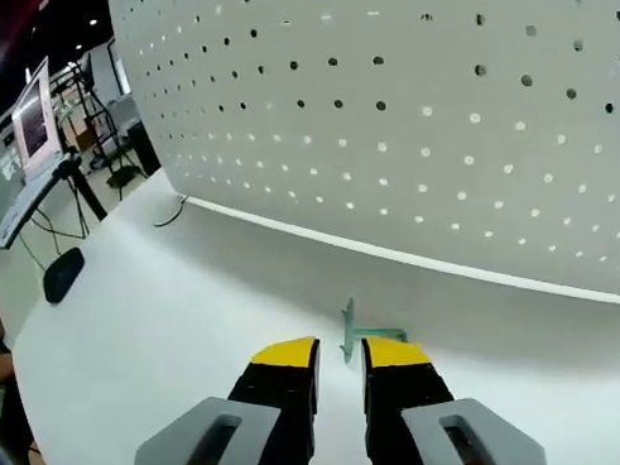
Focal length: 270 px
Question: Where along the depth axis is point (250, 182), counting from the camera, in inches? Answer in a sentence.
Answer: The distance from the camera to point (250, 182) is 9.4 in.

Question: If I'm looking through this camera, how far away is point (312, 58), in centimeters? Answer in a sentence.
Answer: Point (312, 58) has a depth from the camera of 12.7 cm.

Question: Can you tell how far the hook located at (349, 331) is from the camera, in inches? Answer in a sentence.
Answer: The estimated depth of the hook located at (349, 331) from the camera is 6.9 in.

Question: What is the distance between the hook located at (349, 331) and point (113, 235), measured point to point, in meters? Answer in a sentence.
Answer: The segment joining the hook located at (349, 331) and point (113, 235) has a length of 0.365 m.

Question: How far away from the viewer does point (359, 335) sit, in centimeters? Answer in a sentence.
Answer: The camera sees point (359, 335) at a depth of 17.3 cm.

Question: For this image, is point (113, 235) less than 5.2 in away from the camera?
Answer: No

